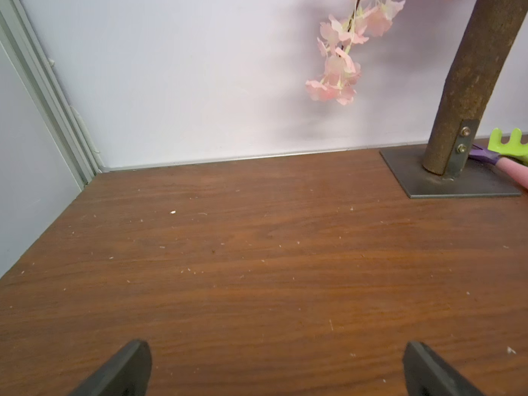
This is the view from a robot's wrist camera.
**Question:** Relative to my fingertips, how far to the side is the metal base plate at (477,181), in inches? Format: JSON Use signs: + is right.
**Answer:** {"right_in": 10.8}

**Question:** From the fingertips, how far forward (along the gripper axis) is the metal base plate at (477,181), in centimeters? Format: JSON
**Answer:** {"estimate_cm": 25.3}

